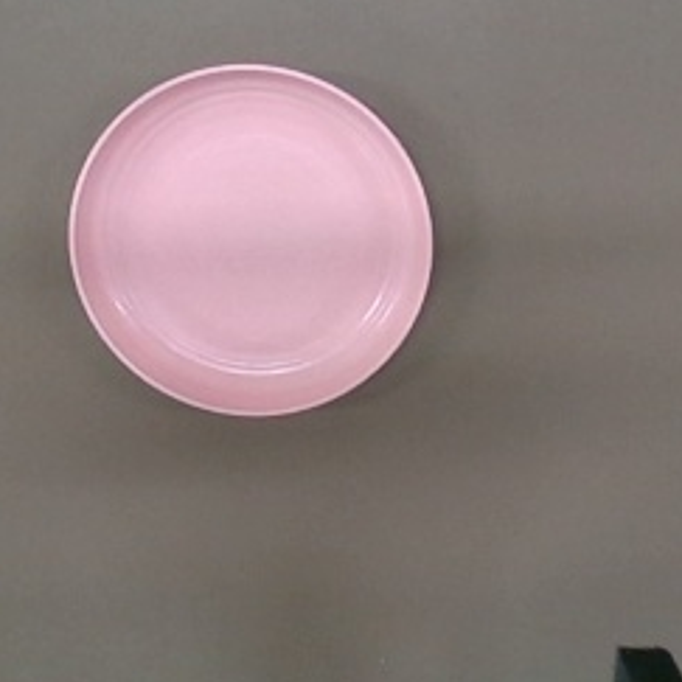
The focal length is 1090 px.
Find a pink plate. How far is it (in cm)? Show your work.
Pixel: (248, 214)
Edges: (71, 239), (430, 239)
Size in the image = 430 − 71 = 359 px
True size ≈ 19.5 cm
Depth = focal length × true size ÷ size in the image = 1090 × 19.5 ÷ 359 = 59.2 cm
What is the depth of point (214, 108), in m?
0.590
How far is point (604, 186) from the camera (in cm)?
60.7
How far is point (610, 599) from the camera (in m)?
0.675
